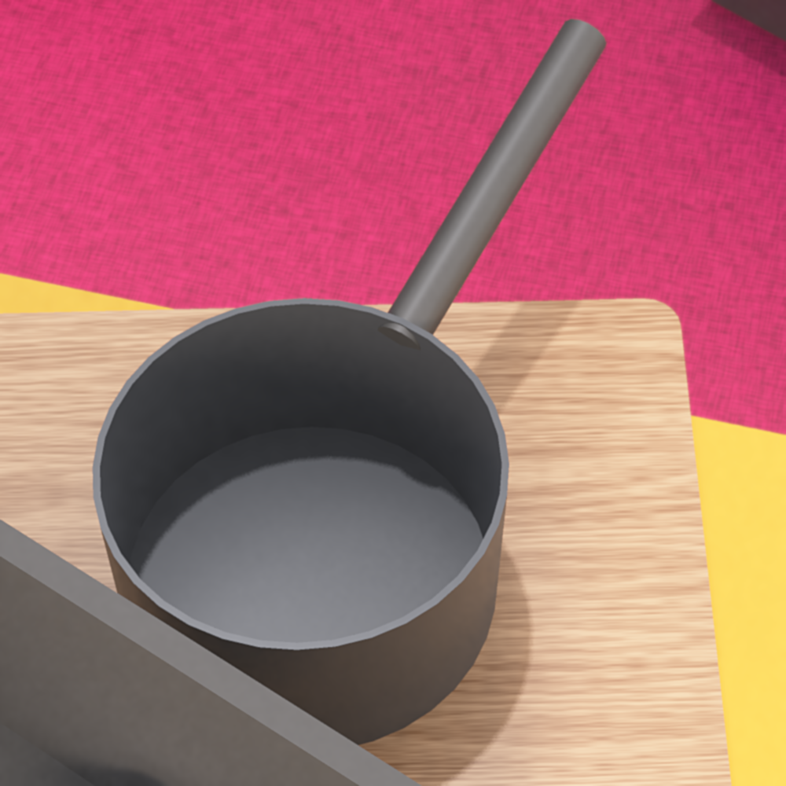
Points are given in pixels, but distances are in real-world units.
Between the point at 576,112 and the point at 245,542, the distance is 1.3 m.
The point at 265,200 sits 2.3 m from the camera.
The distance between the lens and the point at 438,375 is 1.1 m.
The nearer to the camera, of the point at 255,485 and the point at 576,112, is the point at 255,485.
